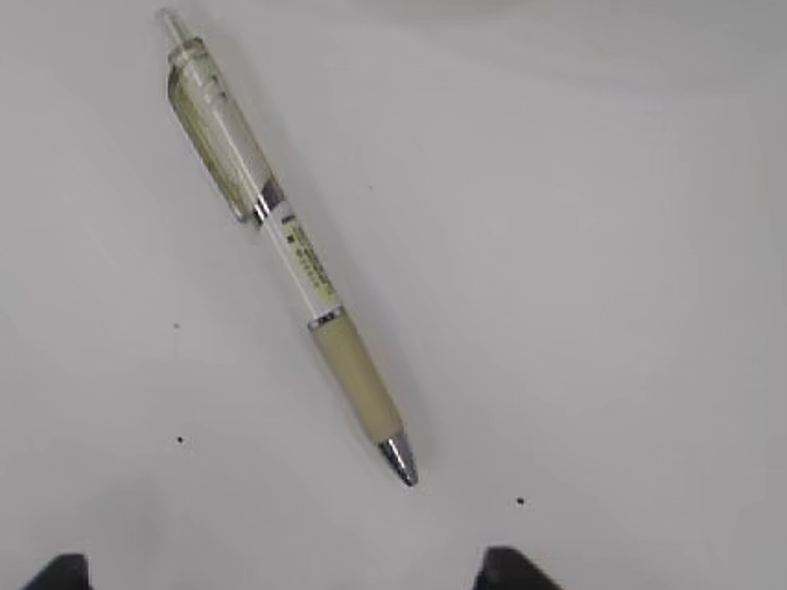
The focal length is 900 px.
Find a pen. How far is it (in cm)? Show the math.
Pixel: (203, 104)
Edge pixels: (160, 21), (406, 484)
Apparent size = sqrt((406 - 160)^2 + (484 - 21)^2) = 524 px
Real size ≈ 14.7 cm
Distance from the camera = focal length * real size / apparent size = 900 * 14.7 / 524 = 25.2 cm
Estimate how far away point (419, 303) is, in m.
0.263
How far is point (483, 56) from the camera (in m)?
0.257
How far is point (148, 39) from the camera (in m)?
0.256
